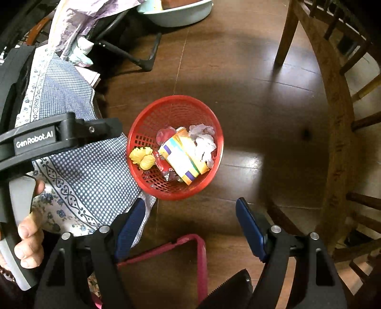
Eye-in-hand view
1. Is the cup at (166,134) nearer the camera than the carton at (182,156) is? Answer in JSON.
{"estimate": false}
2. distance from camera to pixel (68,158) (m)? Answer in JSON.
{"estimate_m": 0.186}
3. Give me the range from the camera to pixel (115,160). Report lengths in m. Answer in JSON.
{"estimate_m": 0.279}
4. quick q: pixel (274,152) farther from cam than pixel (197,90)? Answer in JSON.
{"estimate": false}
